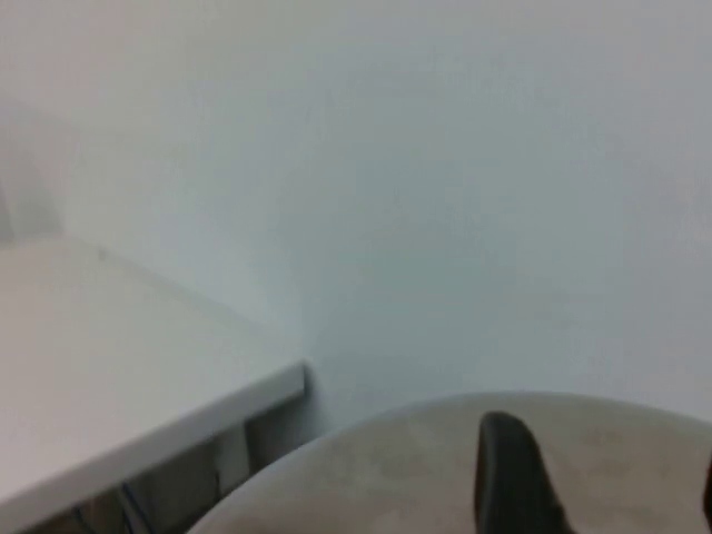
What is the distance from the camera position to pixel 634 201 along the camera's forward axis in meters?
0.36

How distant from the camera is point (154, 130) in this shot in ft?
2.28

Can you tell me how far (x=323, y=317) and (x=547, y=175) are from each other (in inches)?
10.20

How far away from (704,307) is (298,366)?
365 millimetres

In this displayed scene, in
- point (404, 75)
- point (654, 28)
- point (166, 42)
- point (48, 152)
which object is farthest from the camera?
point (48, 152)

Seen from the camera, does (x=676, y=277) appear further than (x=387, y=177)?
No

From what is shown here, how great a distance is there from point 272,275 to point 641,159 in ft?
1.18

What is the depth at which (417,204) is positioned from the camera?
47.0 centimetres

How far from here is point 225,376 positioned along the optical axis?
0.60m

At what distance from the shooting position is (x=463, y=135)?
16.79 inches

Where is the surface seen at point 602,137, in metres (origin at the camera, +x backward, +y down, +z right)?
(-0.365, -0.077, 0.133)

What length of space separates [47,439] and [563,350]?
0.39 metres

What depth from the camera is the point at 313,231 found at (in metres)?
0.56

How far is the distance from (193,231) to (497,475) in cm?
64.5

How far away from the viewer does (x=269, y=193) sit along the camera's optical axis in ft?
1.93

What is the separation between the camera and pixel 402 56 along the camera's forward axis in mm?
441

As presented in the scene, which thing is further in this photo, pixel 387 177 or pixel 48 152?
pixel 48 152

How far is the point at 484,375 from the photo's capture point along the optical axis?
0.47 metres

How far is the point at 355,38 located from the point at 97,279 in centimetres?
49.7

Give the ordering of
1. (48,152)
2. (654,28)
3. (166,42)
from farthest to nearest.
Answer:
(48,152)
(166,42)
(654,28)

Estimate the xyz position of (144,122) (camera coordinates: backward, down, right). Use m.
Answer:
(-0.702, -0.164, -0.217)

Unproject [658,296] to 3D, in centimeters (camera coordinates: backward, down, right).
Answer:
(-37.0, 0.8, 16.5)

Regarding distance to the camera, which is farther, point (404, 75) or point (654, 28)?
point (404, 75)
